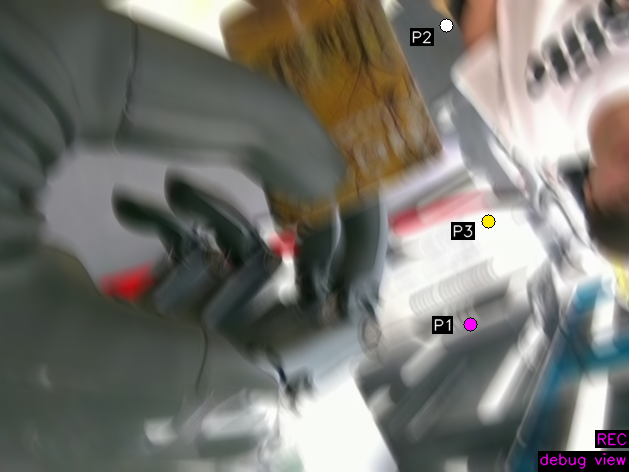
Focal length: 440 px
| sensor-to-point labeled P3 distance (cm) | 752 |
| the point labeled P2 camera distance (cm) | 239 |
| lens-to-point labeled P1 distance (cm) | 779 |
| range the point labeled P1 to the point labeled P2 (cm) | 643 |
